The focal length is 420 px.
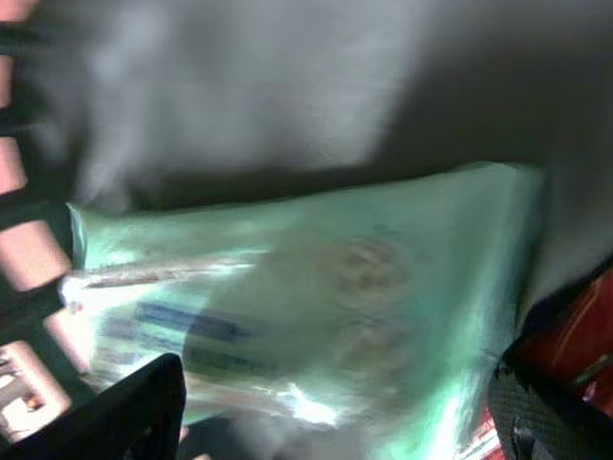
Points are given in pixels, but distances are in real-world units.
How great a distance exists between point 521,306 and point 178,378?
0.082 m

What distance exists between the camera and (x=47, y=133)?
134 millimetres

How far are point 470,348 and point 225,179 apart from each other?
0.261 feet

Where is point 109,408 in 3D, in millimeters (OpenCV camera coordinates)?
(-33, 30, 71)

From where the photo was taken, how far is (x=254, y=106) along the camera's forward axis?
0.355 feet

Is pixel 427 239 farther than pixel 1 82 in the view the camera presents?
No

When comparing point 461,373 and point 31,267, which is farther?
point 31,267

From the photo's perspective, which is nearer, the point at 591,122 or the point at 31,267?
the point at 591,122

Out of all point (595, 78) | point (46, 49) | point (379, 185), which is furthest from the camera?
point (46, 49)

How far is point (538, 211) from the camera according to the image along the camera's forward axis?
8.4 cm

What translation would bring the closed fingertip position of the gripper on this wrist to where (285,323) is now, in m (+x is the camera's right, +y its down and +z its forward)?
(-0.011, -0.010, 0.012)

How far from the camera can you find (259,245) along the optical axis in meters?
0.108

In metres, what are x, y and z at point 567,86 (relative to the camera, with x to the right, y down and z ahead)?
(0.051, -0.028, 0.077)

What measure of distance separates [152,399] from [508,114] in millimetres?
93

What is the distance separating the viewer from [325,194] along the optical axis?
0.344 feet

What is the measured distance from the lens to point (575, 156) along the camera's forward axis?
0.080 m

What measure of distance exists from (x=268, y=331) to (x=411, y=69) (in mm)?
72

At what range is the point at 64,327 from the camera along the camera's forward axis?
5.35 inches

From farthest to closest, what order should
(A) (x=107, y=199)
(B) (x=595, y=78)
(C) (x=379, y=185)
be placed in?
(A) (x=107, y=199)
(C) (x=379, y=185)
(B) (x=595, y=78)

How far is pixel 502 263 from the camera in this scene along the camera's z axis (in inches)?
3.50

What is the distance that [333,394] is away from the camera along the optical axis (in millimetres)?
110

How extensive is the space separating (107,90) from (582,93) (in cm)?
12.3

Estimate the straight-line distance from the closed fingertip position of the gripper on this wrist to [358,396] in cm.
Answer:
1.9

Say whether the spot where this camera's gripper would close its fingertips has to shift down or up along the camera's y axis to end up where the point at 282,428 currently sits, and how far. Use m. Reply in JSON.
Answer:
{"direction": "down", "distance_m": 0.043}

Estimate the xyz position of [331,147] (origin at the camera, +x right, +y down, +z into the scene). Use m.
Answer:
(0.006, -0.021, 0.103)

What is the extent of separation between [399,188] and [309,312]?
0.124ft

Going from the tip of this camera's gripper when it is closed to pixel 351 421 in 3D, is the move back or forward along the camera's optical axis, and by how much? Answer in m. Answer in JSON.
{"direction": "forward", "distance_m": 0.019}
